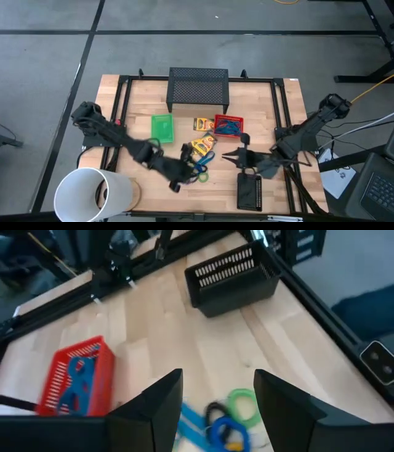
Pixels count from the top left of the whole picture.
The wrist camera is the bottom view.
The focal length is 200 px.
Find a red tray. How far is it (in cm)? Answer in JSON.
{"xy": [76, 378], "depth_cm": 37.1}
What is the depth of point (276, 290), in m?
0.356
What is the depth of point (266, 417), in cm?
9.1
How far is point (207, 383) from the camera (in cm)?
30.7
